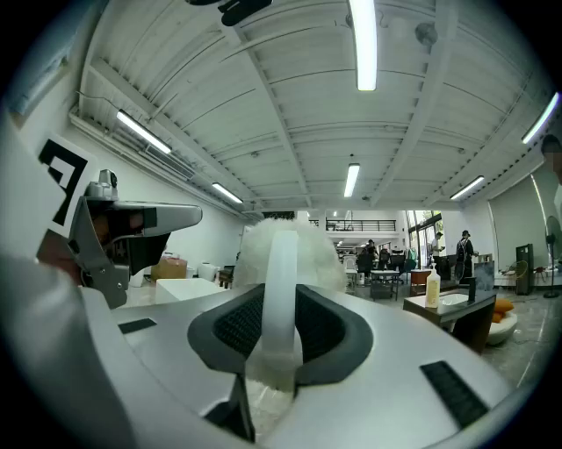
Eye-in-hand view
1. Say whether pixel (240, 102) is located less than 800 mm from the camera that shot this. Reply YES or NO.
NO
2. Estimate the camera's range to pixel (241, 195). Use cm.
436 cm
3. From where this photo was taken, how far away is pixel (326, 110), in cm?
137 cm
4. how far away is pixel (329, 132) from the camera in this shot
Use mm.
1714 mm
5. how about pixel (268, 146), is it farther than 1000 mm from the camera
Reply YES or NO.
YES
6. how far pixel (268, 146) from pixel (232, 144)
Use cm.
66 cm
